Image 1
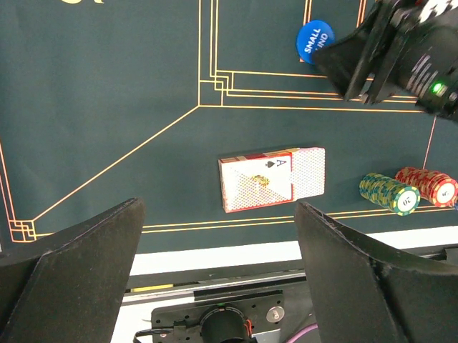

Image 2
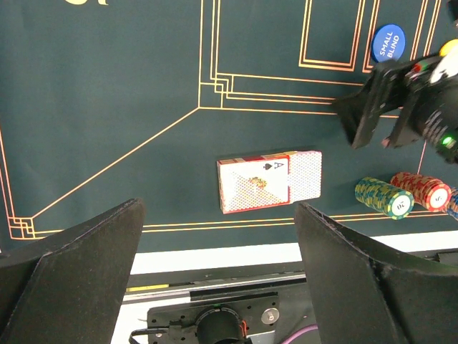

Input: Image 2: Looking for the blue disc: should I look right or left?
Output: Right.
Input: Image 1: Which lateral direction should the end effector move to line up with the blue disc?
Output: Right.
